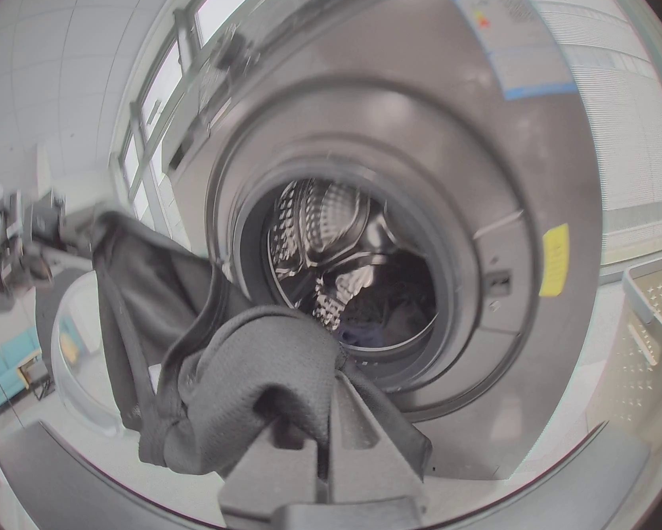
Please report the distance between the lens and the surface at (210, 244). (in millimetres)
Around 337mm
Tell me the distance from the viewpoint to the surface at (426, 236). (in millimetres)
Around 165mm
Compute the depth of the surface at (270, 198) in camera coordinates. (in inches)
Around 10.3in
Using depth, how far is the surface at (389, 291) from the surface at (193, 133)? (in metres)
Around 0.440m
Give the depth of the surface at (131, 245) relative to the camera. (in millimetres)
Around 250mm
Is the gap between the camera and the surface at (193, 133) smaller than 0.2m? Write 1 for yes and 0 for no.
0
